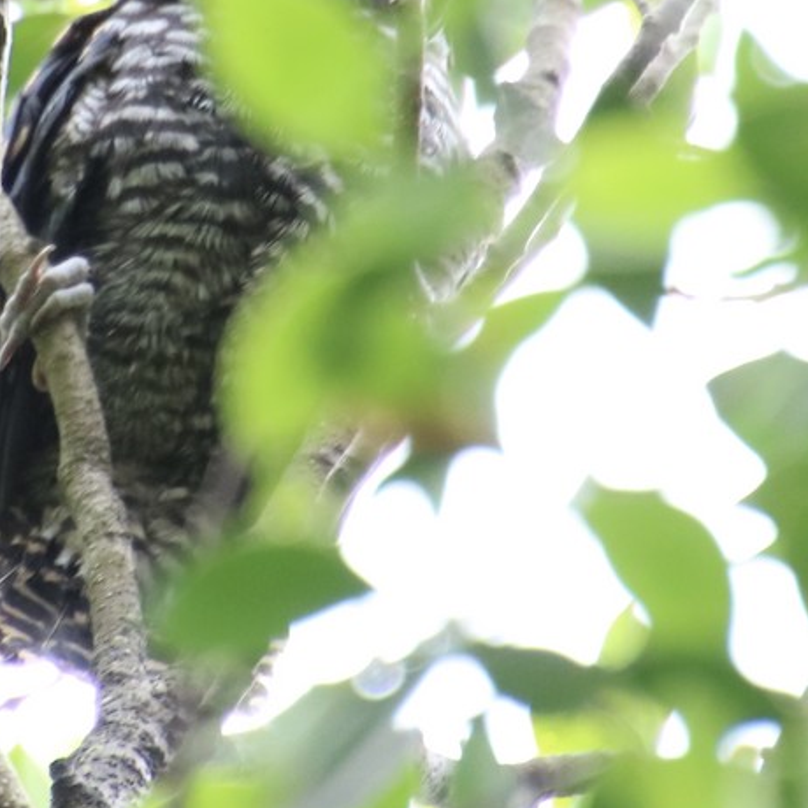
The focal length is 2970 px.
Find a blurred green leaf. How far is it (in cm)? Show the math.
Position in the image: (357, 331)
Edge pixels: (260, 466), (471, 176)
Span in the image = √((471 − 260)² + (466 − 176)²) = 359 px
Actual span ≈ 5.9 cm
Depth = focal length × actual span ÷ span in the image = 2970 × 5.9 ÷ 359 = 48.8 cm
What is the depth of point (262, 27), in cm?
48.5
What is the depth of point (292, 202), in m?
1.278
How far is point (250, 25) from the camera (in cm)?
48.5
